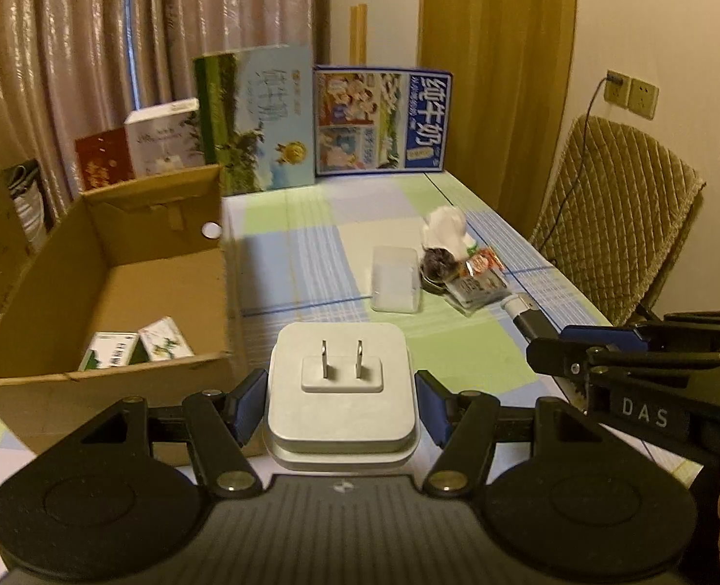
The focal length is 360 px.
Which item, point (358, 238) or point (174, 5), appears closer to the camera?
point (358, 238)

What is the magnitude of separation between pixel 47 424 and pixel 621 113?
1187mm

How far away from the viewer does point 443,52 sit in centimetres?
68.2

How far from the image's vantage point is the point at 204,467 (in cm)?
6.2

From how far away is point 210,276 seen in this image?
45.3 cm

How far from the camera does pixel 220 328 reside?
382 millimetres

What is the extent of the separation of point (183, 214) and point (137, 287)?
12.0 cm

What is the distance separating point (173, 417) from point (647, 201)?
3.090 ft

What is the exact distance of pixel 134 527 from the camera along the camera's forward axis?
0.04 meters

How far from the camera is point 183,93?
3.965 feet

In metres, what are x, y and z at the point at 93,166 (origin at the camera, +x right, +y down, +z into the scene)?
(-0.482, -0.230, 0.496)

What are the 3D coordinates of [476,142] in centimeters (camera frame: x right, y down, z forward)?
(30.7, -39.0, 85.6)

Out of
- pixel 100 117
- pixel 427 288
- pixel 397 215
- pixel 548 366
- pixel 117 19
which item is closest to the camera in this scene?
pixel 548 366

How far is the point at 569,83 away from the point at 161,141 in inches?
42.23

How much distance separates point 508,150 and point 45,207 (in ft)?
6.09

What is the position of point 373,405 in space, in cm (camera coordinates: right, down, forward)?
(0.5, 4.0, 12.6)

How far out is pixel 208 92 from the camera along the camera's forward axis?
1.637 ft

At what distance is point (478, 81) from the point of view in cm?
74.8

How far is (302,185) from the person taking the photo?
2.218ft

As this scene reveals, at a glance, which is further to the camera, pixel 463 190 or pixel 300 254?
pixel 463 190

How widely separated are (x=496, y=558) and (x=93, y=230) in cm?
55.6

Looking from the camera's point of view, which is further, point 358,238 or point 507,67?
point 507,67

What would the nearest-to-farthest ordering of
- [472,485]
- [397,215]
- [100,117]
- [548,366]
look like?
[472,485]
[548,366]
[397,215]
[100,117]
